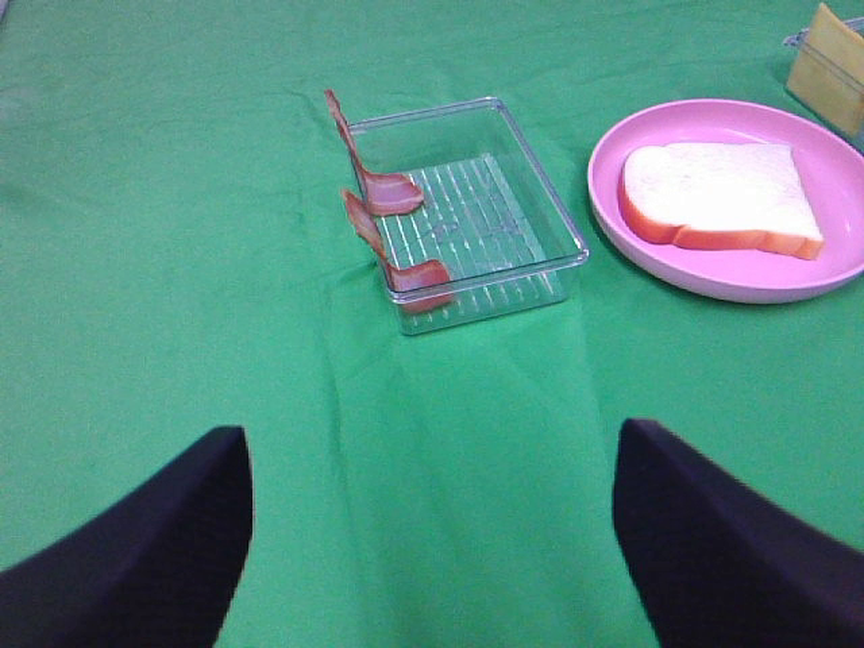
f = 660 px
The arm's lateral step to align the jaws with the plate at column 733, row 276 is 215 millimetres to the right.
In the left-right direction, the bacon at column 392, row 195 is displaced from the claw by 24 millimetres to the left.
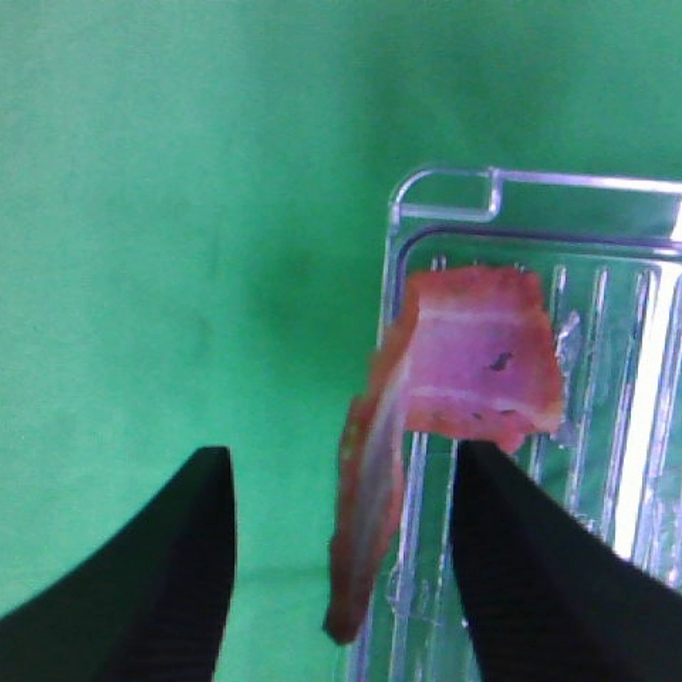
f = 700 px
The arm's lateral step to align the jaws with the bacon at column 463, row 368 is 35 millimetres to the right.
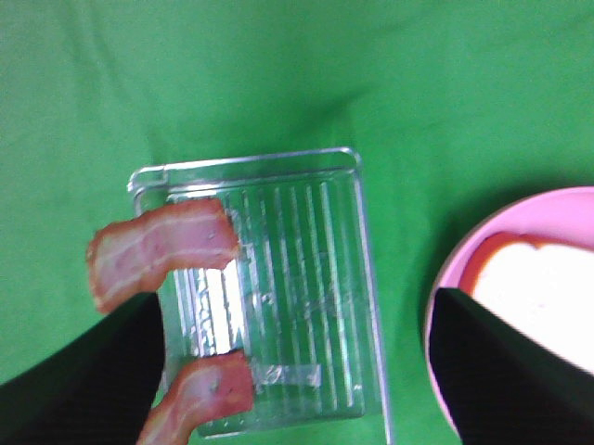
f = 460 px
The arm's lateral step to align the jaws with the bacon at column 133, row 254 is 84 millimetres to the left.
